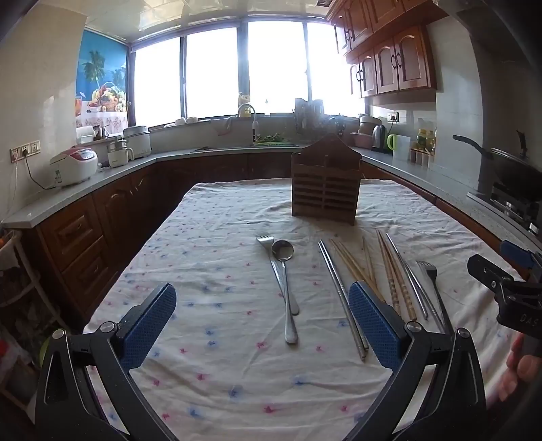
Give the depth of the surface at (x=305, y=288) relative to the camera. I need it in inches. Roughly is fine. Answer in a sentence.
The distance from the camera to the surface at (x=305, y=288) is 10 inches.
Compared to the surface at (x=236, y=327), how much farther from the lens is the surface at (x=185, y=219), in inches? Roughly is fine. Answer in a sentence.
The distance from the camera to the surface at (x=185, y=219) exceeds that to the surface at (x=236, y=327) by 10 inches.
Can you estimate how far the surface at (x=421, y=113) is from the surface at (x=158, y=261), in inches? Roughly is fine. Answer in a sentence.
From the surface at (x=158, y=261) to the surface at (x=421, y=113) it is 68 inches.
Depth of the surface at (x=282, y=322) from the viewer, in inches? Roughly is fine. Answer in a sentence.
The camera sees the surface at (x=282, y=322) at a depth of 8 inches.
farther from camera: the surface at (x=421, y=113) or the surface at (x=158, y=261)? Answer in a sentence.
Between the surface at (x=421, y=113) and the surface at (x=158, y=261), the more distant from the lens is the surface at (x=421, y=113).
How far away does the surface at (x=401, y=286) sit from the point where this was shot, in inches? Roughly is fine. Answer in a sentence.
Seen from the camera, the surface at (x=401, y=286) lies at a depth of 9 inches.
